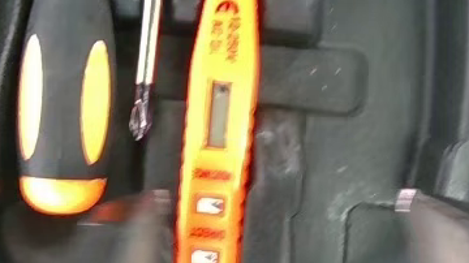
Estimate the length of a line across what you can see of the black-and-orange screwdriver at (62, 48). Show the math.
Real size: about 2.1 cm
Edges: (25, 46), (113, 52)
Size in pixels = sqrt((113 - 25)^2 + (52 - 46)^2) = 88 px
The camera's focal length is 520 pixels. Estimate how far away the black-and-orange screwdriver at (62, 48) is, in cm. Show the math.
Distance from the camera = focal length * real size / size in pixels = 520 * 2.1 / 88 = 12.4 cm
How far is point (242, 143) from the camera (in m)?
0.13
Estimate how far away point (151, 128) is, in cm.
14.0
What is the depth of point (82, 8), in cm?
12.7
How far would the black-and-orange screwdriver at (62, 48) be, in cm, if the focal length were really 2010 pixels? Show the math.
Distance from the camera = focal length * real size / size in pixels = 2010 * 2.1 / 88 = 48.0 cm
